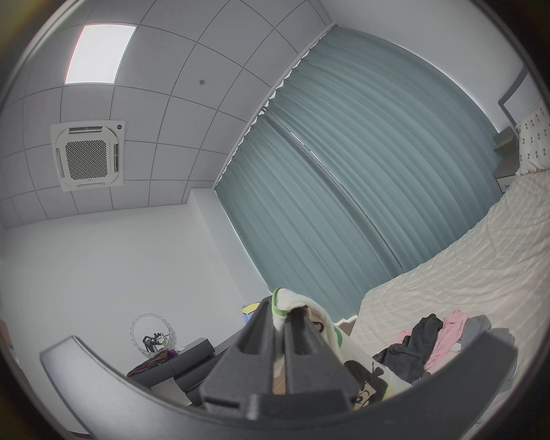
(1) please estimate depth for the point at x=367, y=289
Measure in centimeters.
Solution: 130.4
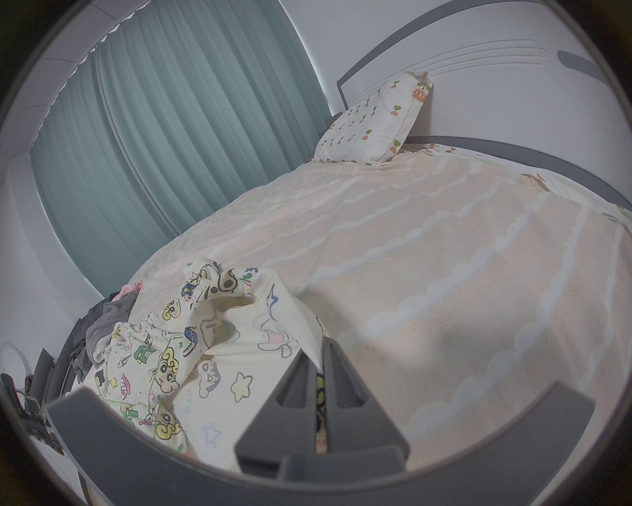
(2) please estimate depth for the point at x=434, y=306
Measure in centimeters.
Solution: 11.5
